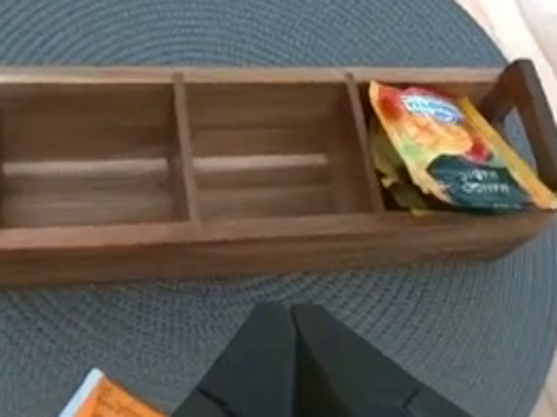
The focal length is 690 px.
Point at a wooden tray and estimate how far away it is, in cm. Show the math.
Location: (156, 171)
Opposite edges: (268, 272), (269, 70)
Size in the image = √((269 - 268)² + (272 - 70)²) = 202 px
Physical size ≈ 8.6 cm
Distance from the camera = focal length · physical size / size in the image = 690 · 8.6 / 202 = 29.4 cm
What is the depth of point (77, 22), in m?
0.352
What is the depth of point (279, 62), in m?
0.364
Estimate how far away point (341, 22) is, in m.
0.383
